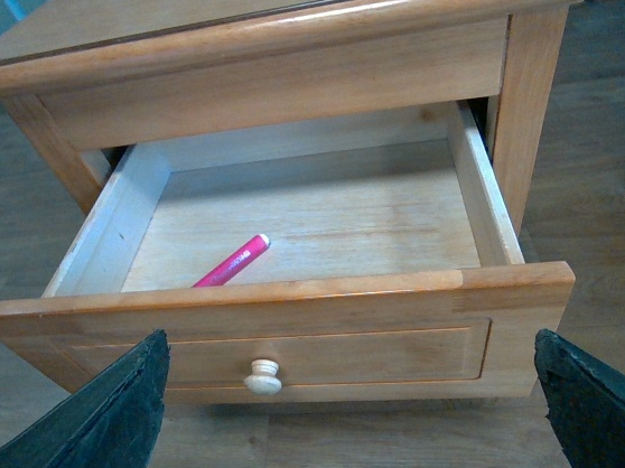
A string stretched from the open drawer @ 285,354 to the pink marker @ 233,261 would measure 14.1 cm.
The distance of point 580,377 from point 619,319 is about 66.9 cm.
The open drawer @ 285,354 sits 29.5 cm from the camera.
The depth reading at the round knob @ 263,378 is 28.8 cm.
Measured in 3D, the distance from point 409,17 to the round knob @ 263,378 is 25.7 cm.
